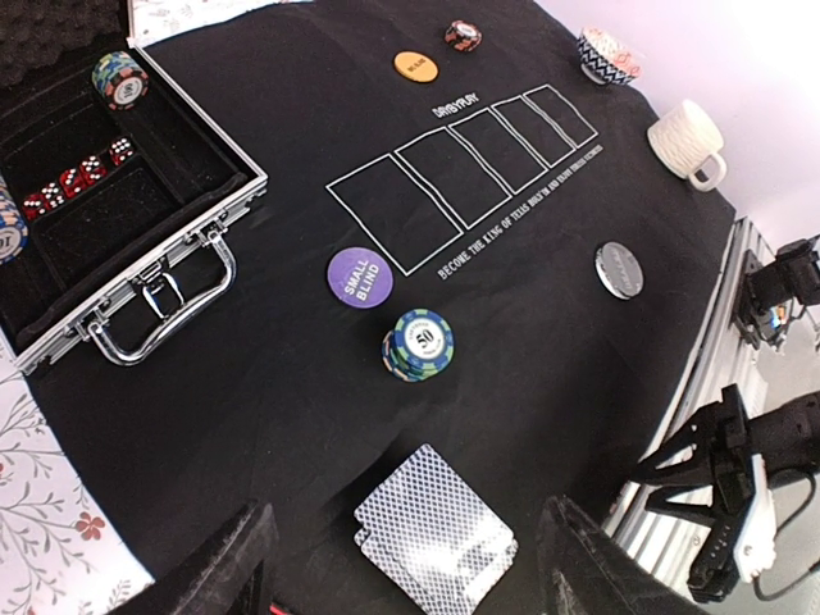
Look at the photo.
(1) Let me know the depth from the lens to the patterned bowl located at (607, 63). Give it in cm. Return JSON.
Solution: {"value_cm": 52.8}
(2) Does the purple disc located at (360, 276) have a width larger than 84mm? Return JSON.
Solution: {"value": false}
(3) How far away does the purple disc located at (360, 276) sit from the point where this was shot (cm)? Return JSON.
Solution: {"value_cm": 30.6}
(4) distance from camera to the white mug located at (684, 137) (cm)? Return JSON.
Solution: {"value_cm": 51.1}
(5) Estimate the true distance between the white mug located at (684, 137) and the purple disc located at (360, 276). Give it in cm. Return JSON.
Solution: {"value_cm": 52.7}
